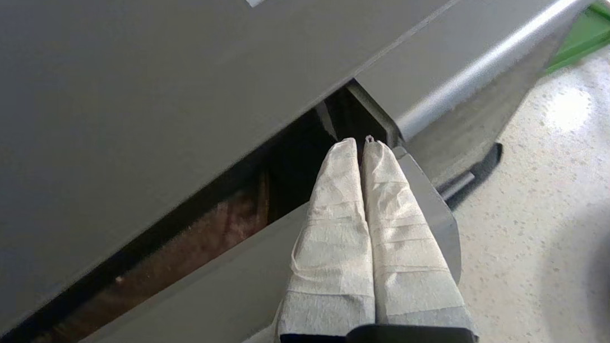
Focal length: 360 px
Query: depth from camera for the surface at 319,103
Result: I'd estimate 13.9 cm.
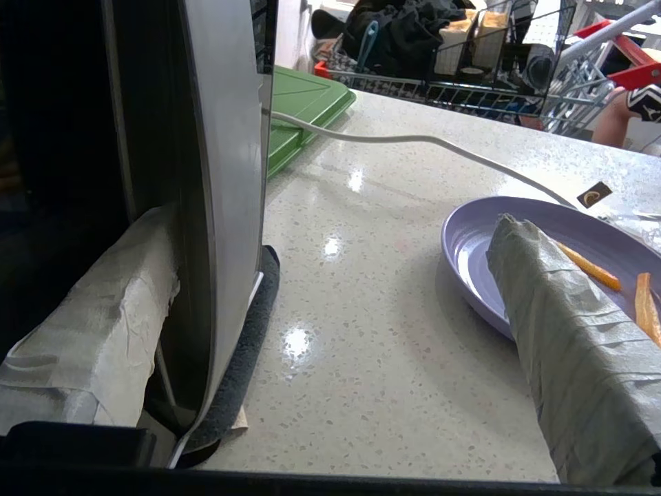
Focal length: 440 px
Query: depth from camera for the surface at 188,226
Result: I'd estimate 11.8 cm.
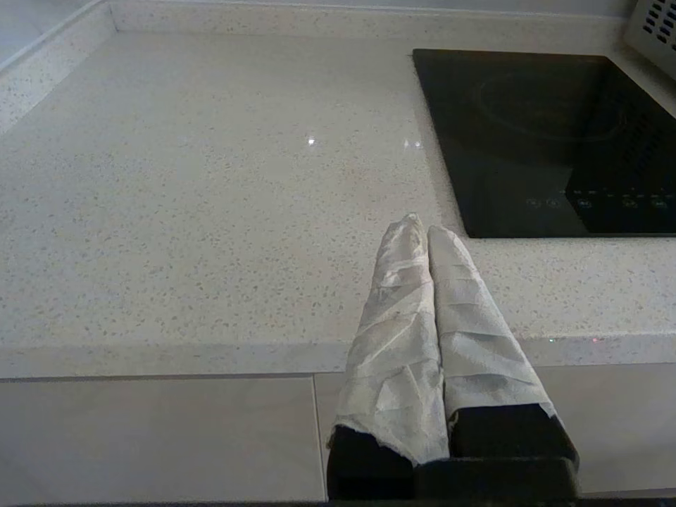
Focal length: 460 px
Query: depth from camera for the surface at 335,239
Result: I'd estimate 39.1 cm.
